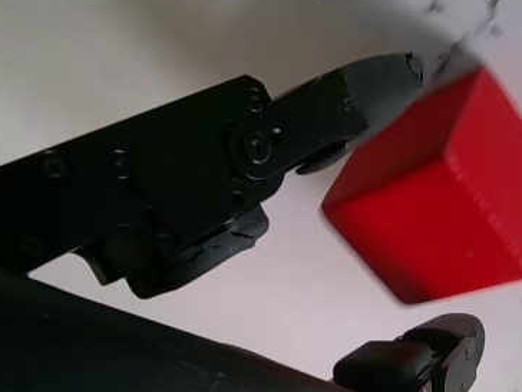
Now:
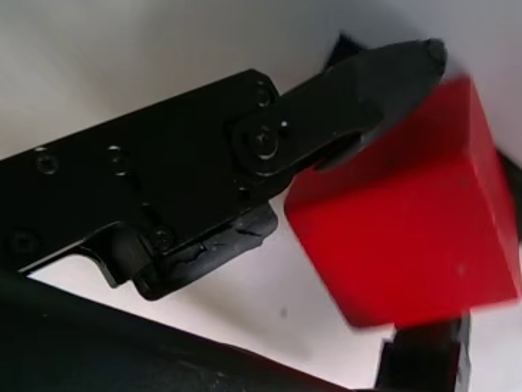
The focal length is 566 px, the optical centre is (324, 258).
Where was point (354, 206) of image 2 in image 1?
moved
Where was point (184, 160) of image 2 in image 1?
on the gripper
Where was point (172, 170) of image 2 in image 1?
on the gripper
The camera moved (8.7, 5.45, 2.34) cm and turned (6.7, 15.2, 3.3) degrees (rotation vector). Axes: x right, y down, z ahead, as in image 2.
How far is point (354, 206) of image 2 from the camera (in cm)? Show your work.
In image 1: it moved, so can't triangulate
Estimated depth ~ 12.3 cm
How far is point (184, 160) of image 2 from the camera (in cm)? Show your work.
In image 1: it moves with the camera, so can't triangulate
Estimated depth ~ 8.6 cm
